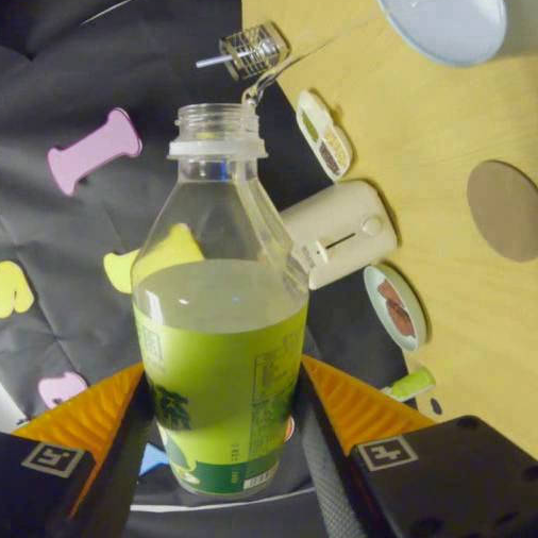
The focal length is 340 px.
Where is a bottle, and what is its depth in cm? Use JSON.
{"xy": [217, 274], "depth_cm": 9.6}
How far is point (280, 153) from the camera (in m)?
0.79
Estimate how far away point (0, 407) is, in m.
1.02
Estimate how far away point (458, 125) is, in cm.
26.8
